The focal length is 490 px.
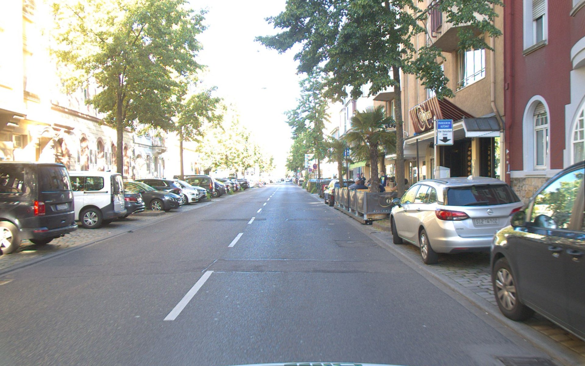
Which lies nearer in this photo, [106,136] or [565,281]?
[565,281]

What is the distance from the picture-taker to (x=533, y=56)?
14703 millimetres

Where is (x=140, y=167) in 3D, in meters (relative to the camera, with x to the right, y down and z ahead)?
(-13.52, -0.99, 42.25)

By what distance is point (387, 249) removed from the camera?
10.5 meters

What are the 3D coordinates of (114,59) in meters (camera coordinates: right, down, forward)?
(-6.94, -4.38, 18.71)

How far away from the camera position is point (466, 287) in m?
6.94

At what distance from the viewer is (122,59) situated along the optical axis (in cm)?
1939

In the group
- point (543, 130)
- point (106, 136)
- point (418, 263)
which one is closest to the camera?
point (418, 263)

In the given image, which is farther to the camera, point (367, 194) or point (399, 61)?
point (367, 194)

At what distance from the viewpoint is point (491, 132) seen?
54.4 ft

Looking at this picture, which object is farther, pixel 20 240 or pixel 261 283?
pixel 20 240

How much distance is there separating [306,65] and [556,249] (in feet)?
40.1

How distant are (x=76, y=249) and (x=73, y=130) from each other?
61.9ft

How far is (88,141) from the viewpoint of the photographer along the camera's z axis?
101 feet

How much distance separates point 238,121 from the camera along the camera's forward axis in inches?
2485

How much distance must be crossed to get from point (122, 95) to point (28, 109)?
4130 mm

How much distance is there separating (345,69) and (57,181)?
30.7 ft

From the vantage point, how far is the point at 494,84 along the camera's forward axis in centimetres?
1712

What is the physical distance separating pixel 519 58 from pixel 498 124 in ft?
7.12

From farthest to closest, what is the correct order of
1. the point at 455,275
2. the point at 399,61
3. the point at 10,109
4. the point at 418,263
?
the point at 10,109, the point at 399,61, the point at 418,263, the point at 455,275

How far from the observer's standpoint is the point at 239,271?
8.04 meters

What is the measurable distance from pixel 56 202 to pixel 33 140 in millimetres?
14759

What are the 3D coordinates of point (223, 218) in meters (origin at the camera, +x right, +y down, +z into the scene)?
(-2.87, 1.43, 19.14)
